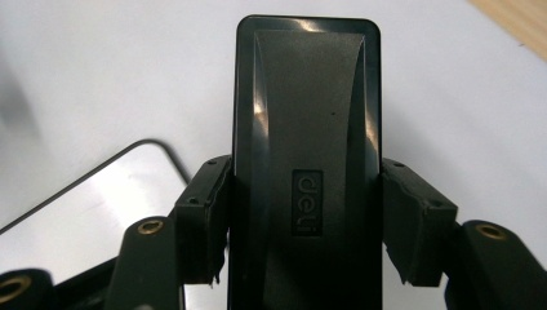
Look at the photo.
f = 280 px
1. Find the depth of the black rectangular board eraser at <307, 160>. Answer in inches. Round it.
~3 inches
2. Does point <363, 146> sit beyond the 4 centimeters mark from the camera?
yes
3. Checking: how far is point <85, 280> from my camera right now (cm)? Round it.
~6 centimeters
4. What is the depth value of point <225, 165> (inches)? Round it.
~3 inches
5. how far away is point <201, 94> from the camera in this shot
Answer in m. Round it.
~0.21 meters
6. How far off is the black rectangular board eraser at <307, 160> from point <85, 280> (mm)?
~57 millimeters
